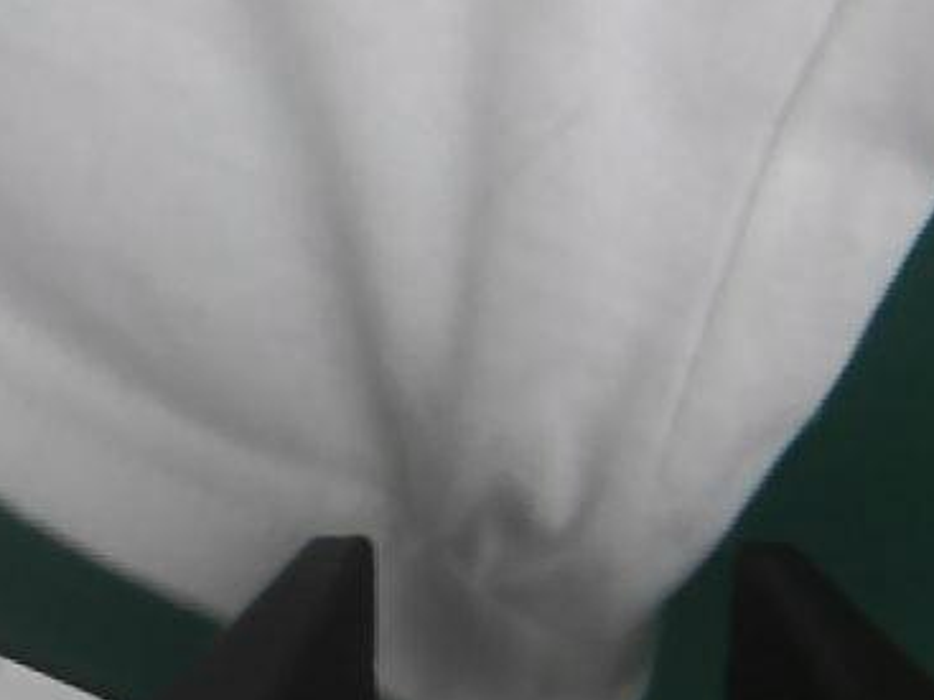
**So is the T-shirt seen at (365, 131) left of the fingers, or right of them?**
Should be left.

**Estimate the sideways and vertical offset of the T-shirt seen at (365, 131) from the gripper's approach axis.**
Shift 17 mm to the left and 47 mm up.

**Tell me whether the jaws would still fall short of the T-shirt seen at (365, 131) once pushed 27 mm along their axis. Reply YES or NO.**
NO

